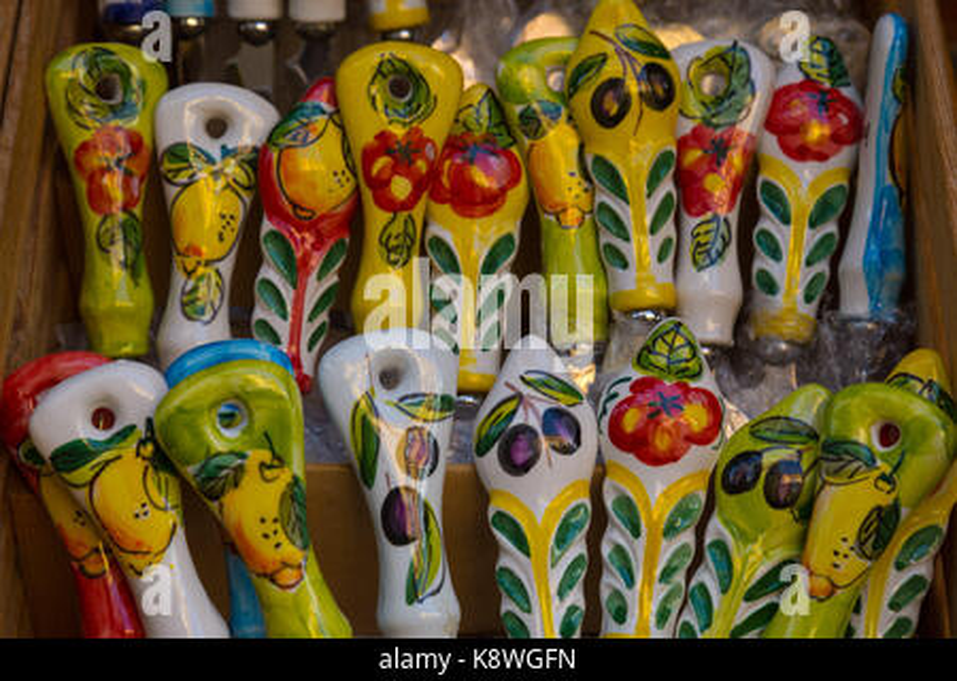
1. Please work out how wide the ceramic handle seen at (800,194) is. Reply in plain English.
The ceramic handle seen at (800,194) is roughly 3.2 cm across.
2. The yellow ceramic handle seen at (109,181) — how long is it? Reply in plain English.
The true length of the yellow ceramic handle seen at (109,181), not its pixel size, is 11.3 cm.
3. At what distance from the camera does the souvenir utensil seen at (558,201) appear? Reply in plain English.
Looking through the camera, the souvenir utensil seen at (558,201) is about 97.6 cm away.
